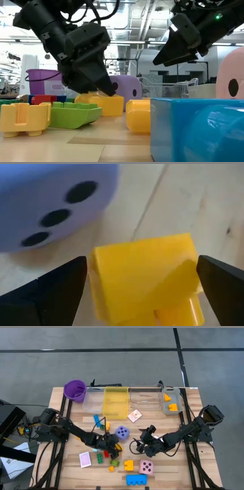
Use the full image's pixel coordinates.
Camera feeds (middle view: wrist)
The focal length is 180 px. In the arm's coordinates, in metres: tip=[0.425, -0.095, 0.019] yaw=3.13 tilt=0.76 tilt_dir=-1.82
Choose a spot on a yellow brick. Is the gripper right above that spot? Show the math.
Yellow brick: pixel (144, 279)
Where the gripper would land: (145, 264)
Offset right in the picture ~ -0.004 m
Offset up in the picture ~ -0.010 m
Picture right, in the arm's axes = (cos(yaw), sin(yaw)) = (cos(3.13), sin(3.13)) = (-1.000, 0.012)
Picture up, in the arm's axes = (-sin(yaw), cos(yaw)) = (-0.012, -1.000)
Move = offset right * picture right + offset up * picture up = -0.004 * (-1.000, 0.012) + (-0.010) * (-0.012, -1.000) = (0.004, 0.010) m
New position = tip + move = (0.425, -0.095) + (0.004, 0.010) = (0.429, -0.085) m
Distance to move = sqrt(0.004**2 + 0.010**2) = 0.011 m
Lined up (within 0.02 m)? 0.011 < 0.02, so yes
